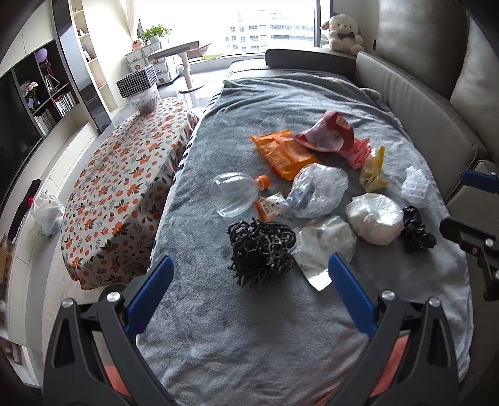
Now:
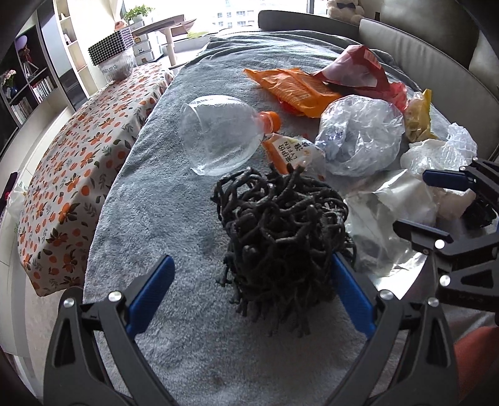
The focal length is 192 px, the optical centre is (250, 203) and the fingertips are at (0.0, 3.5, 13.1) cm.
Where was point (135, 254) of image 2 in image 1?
[186, 257]
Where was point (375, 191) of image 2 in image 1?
[318, 228]
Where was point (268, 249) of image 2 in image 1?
[246, 254]
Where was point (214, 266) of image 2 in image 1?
[228, 263]
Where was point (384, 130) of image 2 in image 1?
[333, 187]
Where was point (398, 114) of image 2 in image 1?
[345, 175]
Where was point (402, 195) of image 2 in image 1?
[332, 231]
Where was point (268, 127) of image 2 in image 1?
[261, 187]
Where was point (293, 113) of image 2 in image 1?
[278, 175]
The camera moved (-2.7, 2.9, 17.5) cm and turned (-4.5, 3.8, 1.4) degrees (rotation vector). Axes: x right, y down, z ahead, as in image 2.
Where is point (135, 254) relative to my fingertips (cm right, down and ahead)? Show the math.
In image 1: (186, 257)
Lens distortion: too large to triangulate
Estimated depth ≈ 16.1 cm
Right of the camera ≈ -11.5 cm
Down from the camera ≈ 5.1 cm
Offset = (right, down, depth) - fingertips = (-11.5, 5.1, 16.1) - (0.0, 3.5, 13.1) = (-11.5, 1.6, 3.0) cm
Between the fingers? no
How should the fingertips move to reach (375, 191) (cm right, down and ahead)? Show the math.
In image 1: (318, 228)
Lens distortion: too large to triangulate
Estimated depth ≈ 17.3 cm
Right of the camera ≈ 13.3 cm
Down from the camera ≈ -1.2 cm
Offset = (right, down, depth) - fingertips = (13.3, -1.2, 17.3) - (0.0, 3.5, 13.1) = (13.3, -4.7, 4.2) cm
Between the fingers? no
